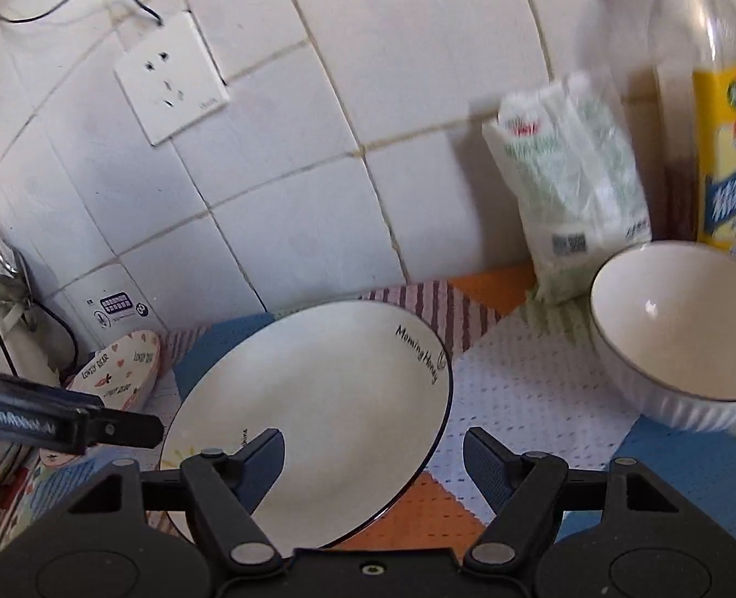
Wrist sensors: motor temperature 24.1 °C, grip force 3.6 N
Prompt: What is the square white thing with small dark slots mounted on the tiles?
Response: It is a wall power socket.

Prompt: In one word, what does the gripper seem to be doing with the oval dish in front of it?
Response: Grasping

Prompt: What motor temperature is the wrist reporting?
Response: The motor temperature is 24.1 °C.

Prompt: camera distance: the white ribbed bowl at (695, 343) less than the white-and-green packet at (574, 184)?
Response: Yes

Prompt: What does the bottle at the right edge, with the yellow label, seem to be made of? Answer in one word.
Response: Plastic

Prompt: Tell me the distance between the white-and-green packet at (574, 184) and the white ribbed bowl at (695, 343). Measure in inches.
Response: 5 in

